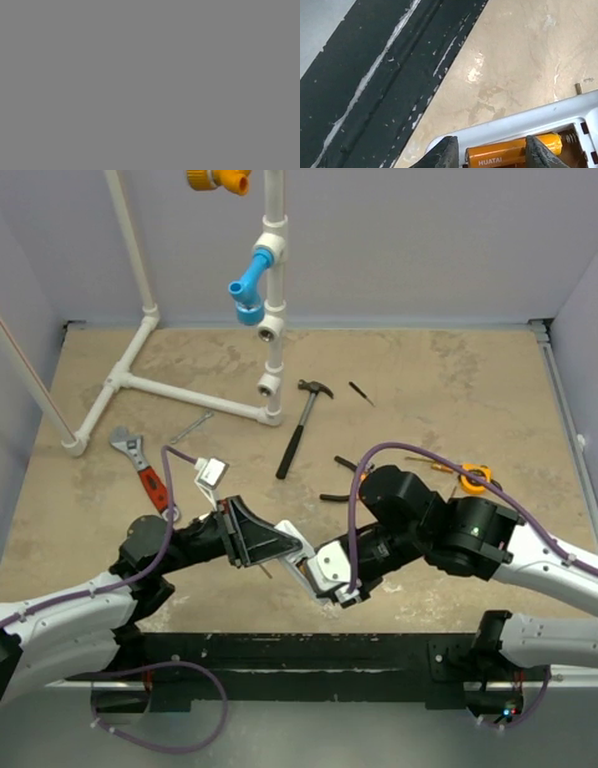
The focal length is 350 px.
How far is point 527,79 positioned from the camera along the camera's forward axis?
1.191 ft

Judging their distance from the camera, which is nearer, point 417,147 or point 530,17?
point 417,147

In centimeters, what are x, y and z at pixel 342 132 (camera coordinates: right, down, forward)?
(-9.4, 4.4, 33.0)

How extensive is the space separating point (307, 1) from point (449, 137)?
0.259m

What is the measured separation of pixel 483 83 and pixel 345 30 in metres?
0.141

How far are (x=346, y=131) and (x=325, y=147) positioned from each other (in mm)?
22

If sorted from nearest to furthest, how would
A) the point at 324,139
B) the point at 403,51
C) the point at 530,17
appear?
1. the point at 324,139
2. the point at 403,51
3. the point at 530,17

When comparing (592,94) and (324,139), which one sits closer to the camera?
(592,94)

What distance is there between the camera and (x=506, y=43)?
0.365 meters

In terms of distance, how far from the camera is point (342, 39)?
0.341 meters

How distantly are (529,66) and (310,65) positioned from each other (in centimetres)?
21.1

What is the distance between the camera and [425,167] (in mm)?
104

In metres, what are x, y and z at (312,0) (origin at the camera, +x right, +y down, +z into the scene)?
(-0.124, -0.077, 0.342)

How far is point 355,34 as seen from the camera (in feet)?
1.125

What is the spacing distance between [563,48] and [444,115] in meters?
0.151

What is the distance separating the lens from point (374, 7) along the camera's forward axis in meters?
0.349

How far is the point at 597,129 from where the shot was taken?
0.145 meters

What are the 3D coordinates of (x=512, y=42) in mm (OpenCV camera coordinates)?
(69, -44, 366)

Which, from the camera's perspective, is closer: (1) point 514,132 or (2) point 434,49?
(1) point 514,132

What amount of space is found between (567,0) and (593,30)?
45 mm

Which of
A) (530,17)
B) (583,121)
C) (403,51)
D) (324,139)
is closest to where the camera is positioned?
(583,121)

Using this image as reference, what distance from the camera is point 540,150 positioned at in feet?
0.381

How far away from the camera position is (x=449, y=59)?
0.354m
